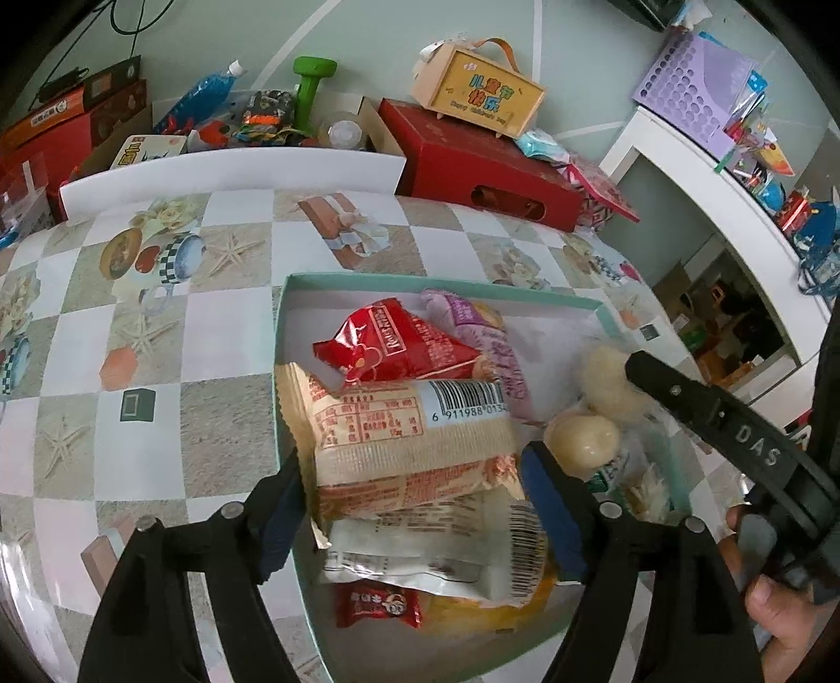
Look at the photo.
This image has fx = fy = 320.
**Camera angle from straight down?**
Roughly 39°.

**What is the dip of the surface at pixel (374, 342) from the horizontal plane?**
Roughly 27°.

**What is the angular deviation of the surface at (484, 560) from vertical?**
Roughly 84°.

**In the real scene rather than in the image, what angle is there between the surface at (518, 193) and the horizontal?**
Roughly 70°.

